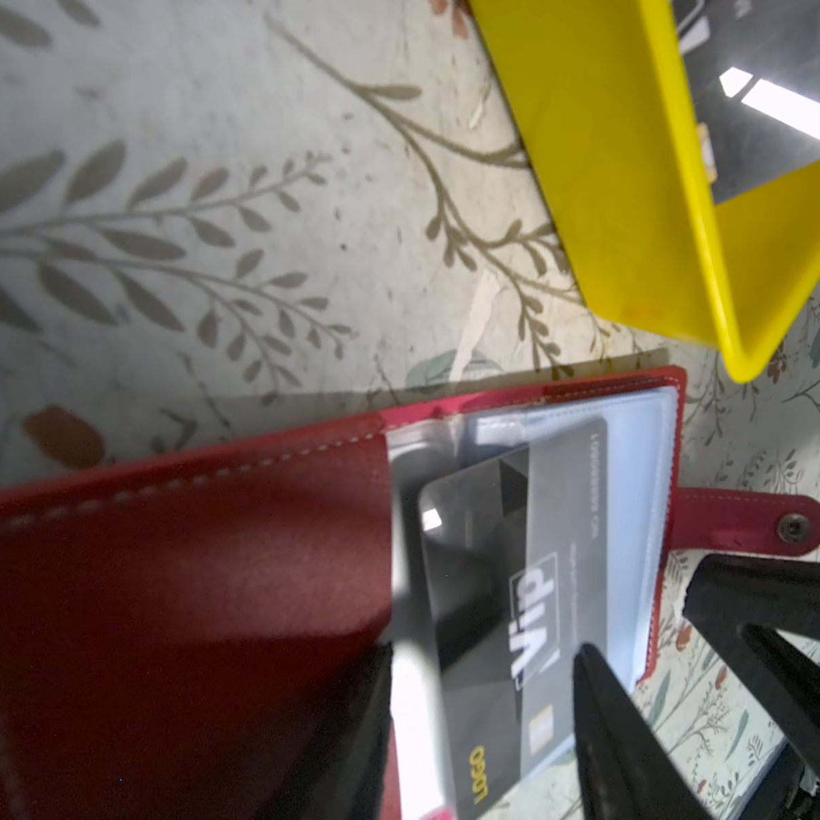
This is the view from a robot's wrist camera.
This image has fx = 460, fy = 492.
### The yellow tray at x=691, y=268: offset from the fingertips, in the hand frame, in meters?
right: 0.037 meters, up: 0.073 meters, forward: 0.019 meters

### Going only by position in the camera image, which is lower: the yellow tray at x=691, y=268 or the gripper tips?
the gripper tips

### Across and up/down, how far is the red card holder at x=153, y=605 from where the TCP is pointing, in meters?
left: 0.045 meters, up: 0.037 meters

